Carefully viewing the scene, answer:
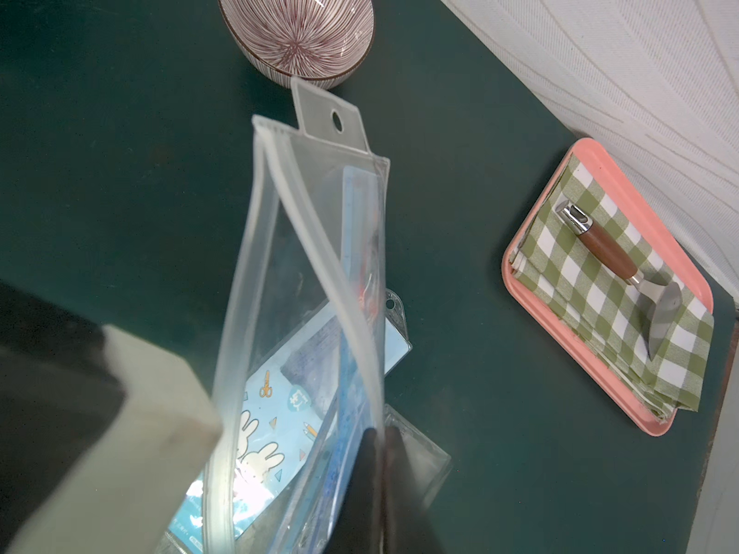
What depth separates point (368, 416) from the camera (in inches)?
3.71

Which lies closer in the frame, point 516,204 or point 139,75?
point 139,75

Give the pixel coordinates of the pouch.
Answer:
[302, 268]

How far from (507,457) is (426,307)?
0.17m

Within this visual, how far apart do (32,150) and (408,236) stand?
0.29 metres

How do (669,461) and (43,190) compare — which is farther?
(669,461)

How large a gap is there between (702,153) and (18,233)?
2.147 feet

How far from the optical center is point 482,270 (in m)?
0.34

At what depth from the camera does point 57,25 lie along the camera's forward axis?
9.19 inches

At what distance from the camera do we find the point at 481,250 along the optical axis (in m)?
0.34

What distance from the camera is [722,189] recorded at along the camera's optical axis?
366 mm

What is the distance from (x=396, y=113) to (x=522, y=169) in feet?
0.54

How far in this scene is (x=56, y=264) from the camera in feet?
0.74

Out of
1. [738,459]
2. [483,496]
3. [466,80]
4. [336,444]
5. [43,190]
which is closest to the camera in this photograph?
[336,444]

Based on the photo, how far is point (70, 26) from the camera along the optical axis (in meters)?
0.24

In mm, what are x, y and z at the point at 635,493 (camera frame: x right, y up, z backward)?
(330, -251, -382)

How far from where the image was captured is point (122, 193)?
0.787ft

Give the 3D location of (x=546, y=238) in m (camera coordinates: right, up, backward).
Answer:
(0.202, 0.041, -0.349)
